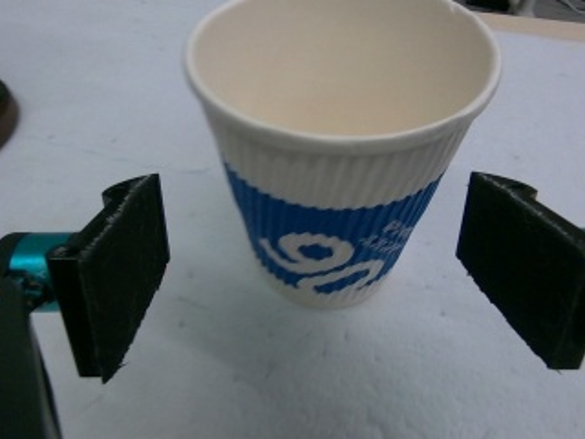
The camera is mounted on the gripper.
Which one is closer up, the point at 534,183 or the point at 214,311?
The point at 214,311.

Which one is closer up, the point at 289,368 or the point at 556,48?
The point at 289,368.

Which one is closer up, the point at 392,242 or the point at 366,310?
The point at 392,242.

